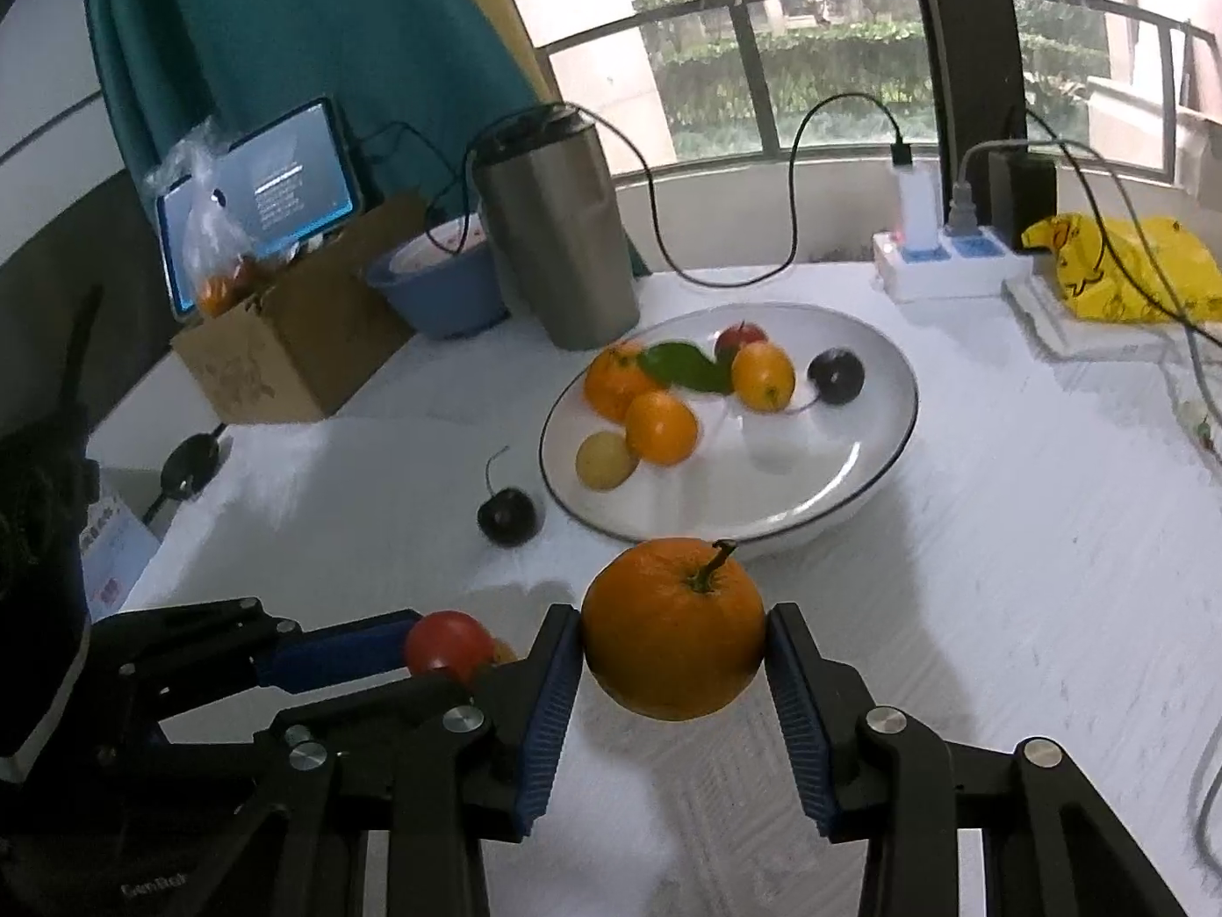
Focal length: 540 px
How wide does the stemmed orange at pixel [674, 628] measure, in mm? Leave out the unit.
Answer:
40
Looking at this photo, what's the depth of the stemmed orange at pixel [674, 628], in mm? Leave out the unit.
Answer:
105
